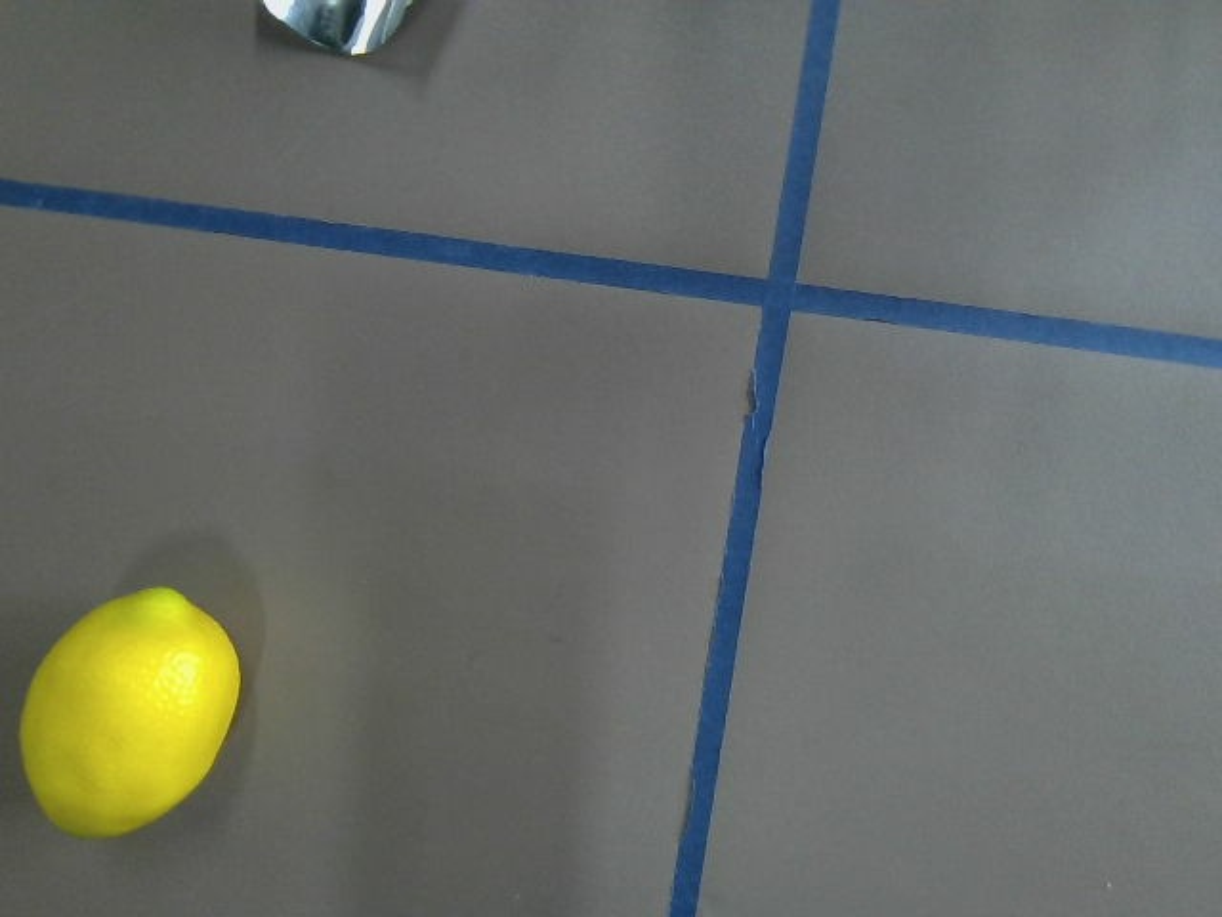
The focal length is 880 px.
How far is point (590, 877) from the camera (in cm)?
33.6
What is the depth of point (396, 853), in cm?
34.2
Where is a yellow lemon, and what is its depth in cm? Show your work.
Position in the image: (128, 711)
Endpoints: (56, 642), (198, 784)
Apparent size = √((198 - 56)² + (784 - 642)²) = 201 px
True size ≈ 6.8 cm
Distance = focal length × true size / apparent size = 880 × 6.8 / 201 = 29.8 cm
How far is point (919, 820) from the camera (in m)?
0.33
